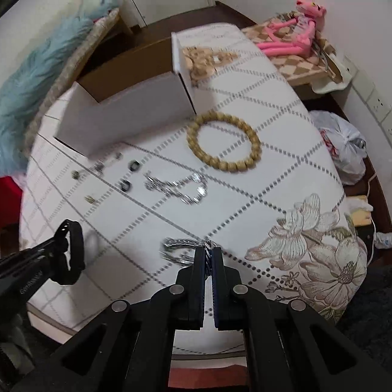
Between the spot at pixel (171, 248) and the spot at pixel (70, 148), which is further from where the shot was taken? Tell me briefly.
the spot at pixel (70, 148)

Work out how far the spot at pixel (98, 294) is from the camera's viewpoint. Tell me briefly.
Its depth is about 180 millimetres.

Depth estimate for the spot at pixel (222, 86), please. Tell me briefly.
Approximately 218 millimetres.

Say the depth of the spot at pixel (121, 281). Tell me briefly.
About 177 millimetres.

Depth estimate for the spot at pixel (267, 105), please. Tell me briefly.
It's about 191 millimetres away.

How far away from the viewer does the spot at pixel (330, 306) sit? Tell me briefly.
Somewhere near 114 millimetres.

